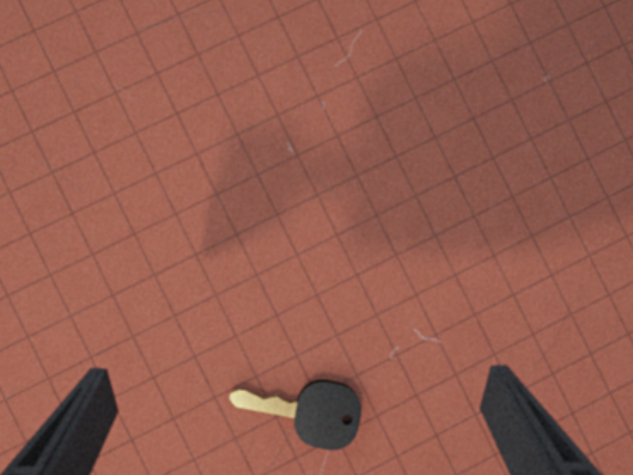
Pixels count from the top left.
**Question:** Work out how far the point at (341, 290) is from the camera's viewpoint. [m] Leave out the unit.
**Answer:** 0.171

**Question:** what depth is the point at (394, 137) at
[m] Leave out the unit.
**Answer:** 0.174

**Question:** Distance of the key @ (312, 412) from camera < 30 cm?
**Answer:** yes

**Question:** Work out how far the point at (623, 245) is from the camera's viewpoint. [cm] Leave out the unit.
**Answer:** 18.1

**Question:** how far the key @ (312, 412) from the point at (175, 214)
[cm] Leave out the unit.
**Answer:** 9.3

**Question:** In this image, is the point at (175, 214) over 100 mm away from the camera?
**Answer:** yes

